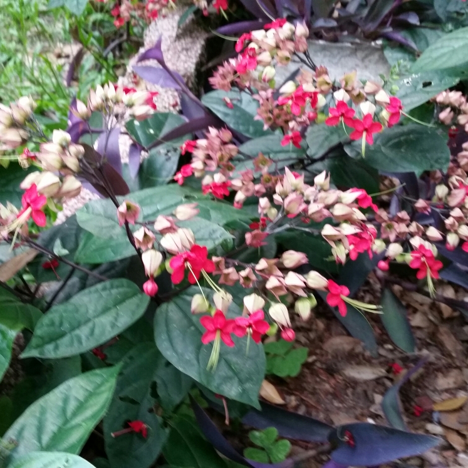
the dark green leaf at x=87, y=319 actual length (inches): 3.2
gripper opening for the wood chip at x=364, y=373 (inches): 0.5
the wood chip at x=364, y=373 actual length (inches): 1.5
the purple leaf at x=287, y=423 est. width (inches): 0.8
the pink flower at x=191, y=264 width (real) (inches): 0.9
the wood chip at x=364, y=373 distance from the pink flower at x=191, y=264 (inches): 10.1
